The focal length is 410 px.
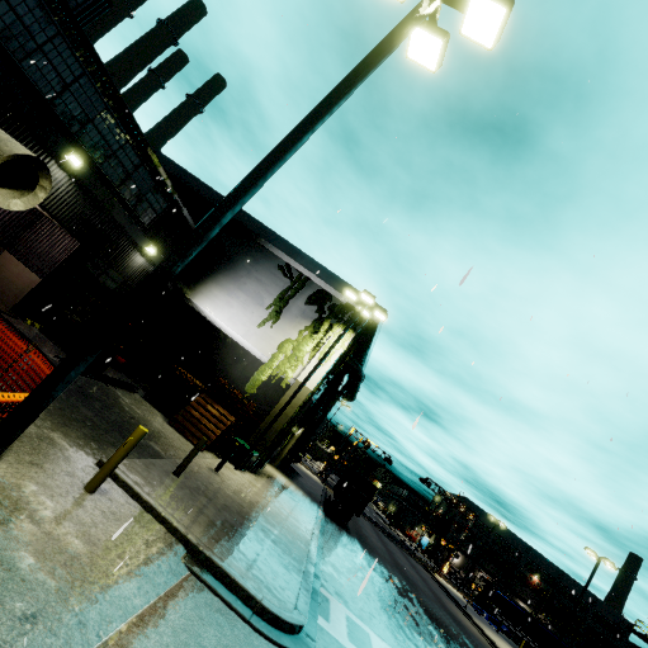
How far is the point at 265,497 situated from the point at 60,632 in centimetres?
1333

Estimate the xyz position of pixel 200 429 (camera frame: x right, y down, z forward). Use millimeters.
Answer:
(-5198, 4477, 17303)

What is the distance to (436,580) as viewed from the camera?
4307 centimetres

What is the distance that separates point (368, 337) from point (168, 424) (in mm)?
12508

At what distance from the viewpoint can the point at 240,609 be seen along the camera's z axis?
7.25 m

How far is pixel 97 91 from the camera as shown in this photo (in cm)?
1314

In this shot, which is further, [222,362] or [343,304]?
[222,362]

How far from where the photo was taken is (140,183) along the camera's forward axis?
1666 centimetres

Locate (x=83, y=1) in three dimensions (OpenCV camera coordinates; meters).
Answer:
(-8.05, -10.77, 14.16)

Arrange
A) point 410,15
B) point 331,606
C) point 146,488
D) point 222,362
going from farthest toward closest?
point 222,362 > point 331,606 > point 146,488 > point 410,15

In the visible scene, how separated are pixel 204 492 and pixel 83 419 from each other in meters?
3.73

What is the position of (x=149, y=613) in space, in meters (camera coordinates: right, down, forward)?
(-2.39, 3.96, 5.56)

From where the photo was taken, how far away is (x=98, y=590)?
5.08 m

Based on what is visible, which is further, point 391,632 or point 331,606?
point 391,632

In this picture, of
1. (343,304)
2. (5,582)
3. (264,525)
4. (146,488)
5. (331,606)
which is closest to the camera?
(5,582)

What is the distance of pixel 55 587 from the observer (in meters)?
4.63

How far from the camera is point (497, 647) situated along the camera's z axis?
2729 cm

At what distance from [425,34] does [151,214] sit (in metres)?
14.3

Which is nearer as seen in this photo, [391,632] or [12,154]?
[12,154]

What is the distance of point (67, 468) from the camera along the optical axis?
7422mm

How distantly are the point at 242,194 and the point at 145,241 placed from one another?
49.4 ft

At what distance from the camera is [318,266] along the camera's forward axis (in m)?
22.3

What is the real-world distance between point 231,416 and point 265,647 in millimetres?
11721
